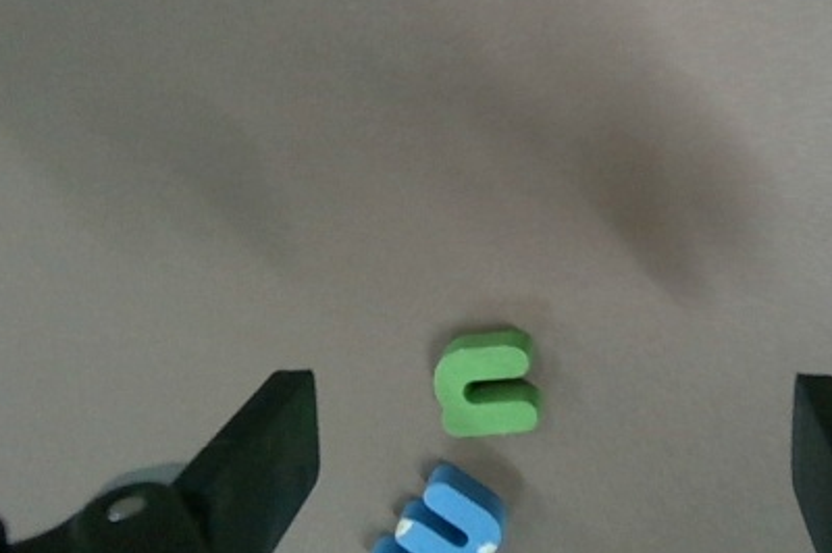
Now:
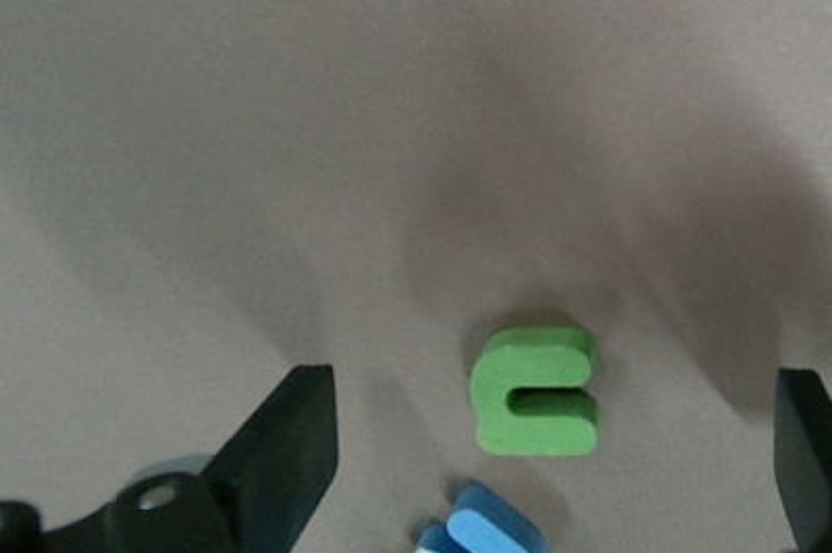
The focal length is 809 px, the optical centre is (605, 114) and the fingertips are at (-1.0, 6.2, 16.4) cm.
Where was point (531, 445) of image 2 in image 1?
[486, 427]
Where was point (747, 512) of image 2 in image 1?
[663, 468]
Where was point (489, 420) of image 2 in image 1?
[451, 409]
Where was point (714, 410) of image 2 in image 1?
[631, 388]
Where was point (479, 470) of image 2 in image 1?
[446, 451]
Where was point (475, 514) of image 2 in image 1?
[446, 487]
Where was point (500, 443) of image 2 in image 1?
[461, 428]
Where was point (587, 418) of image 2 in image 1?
[530, 402]
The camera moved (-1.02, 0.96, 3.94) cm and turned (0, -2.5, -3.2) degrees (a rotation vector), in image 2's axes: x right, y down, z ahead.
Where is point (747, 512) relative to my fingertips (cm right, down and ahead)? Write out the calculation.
Match in image 1: (663, 468)
Lens distortion: small
Corrected for the turn = (663, 468) rotated by (0, 2.5, 3.2) degrees = (679, 473)
Parallax in x = 679 - 747 = -68 px
Pixels from centre = 679 - 605 = 74 px
Depth = (focal length * move right - pixels from centre * move ahead) / parallax = (809 * (-1.02) - 74 * 3.94) / (-68) = (-825.18 - 291.56) / (-68) = -1116.74 / (-68) = 16.4 cm
Right of the camera = (x - centre x) * depth / focal length = (747 - 605) * 16.4 / 809 = 2.9 cm
Down from the camera = (y - centre y) * depth / focal length = (512 - 114) * 16.4 / 809 = 8.1 cm
From the fingertips = (right, down, depth) - fingertips = (2.9, 8.1, 16.4) - (-1.0, 6.2, 16.4) = (3.9, 1.9, 0.0) cm
Would closing now pinch that exact spot? no
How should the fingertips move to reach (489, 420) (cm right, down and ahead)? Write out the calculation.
Match in image 1: (451, 409)
Lens distortion: small
Corrected for the turn = (451, 409) rotated by (0, 2.5, 3.2) degrees = (471, 399)
Parallax in y = 399 - 420 = -21 px
Pixels from centre = 399 - 114 = 285 px
Depth = (focal length * move down - pixels from centre * move ahead) / parallax = (809 * 0.96 - 285 * 3.94) / (-21) = (776.64 - 1122.9) / (-21) = -346.26 / (-21) = 16.5 cm
Right of the camera = (x - centre x) * depth / focal length = (489 - 605) * 16.5 / 809 = -2.4 cm
Down from the camera = (y - centre y) * depth / focal length = (420 - 114) * 16.5 / 809 = 6.2 cm
From the fingertips = (right, down, depth) - fingertips = (-2.4, 6.2, 16.5) - (-1.0, 6.2, 16.4) = (-1.4, 0.0, 0.1) cm
Would closing now pinch that exact spot? yes
